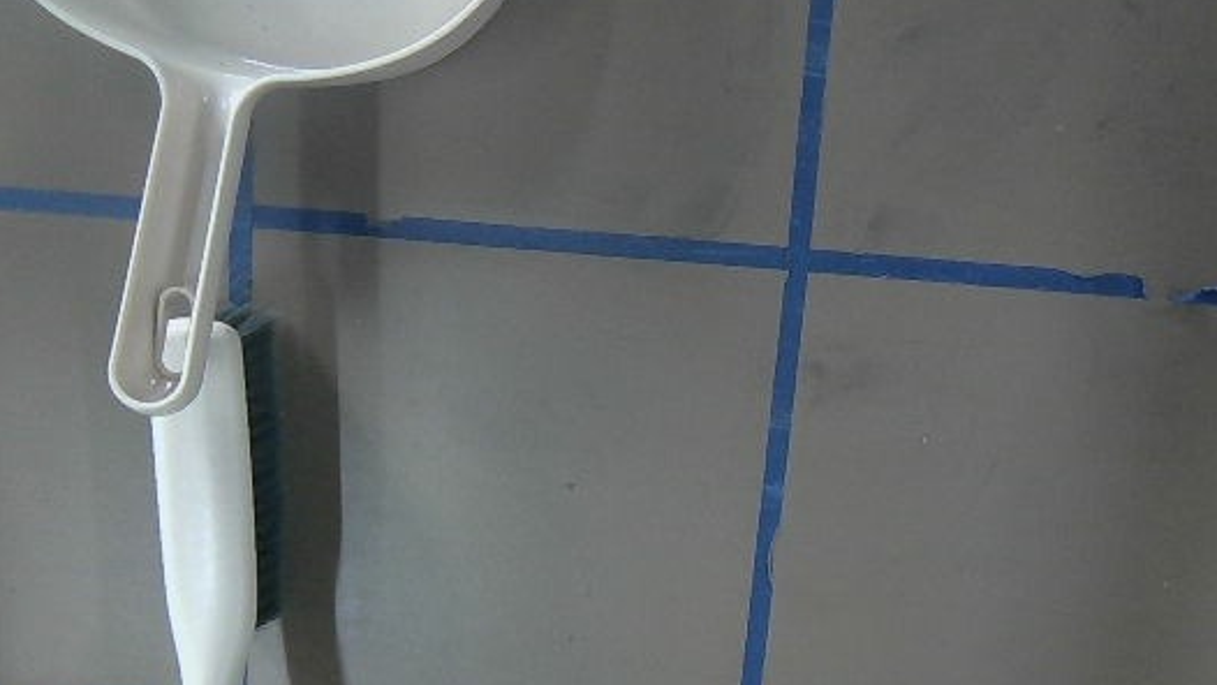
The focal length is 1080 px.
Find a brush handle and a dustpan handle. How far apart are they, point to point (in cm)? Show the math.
Brush handle: pixel (204, 468), depth ≈ 43.8 cm
Dustpan handle: pixel (179, 260), depth ≈ 40.1 cm
Gap in the image plane ≈ 7.7 cm
Depth gap = 43.8 - 40.1 = 3.7 cm
Straight-line distance = sqrt(gap in the image plane^2 + depth gap^2) = sqrt(7.7^2 + 3.7^2) = 8.5 cm
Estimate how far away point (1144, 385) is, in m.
0.486
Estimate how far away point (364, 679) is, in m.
0.516
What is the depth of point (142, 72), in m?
0.463
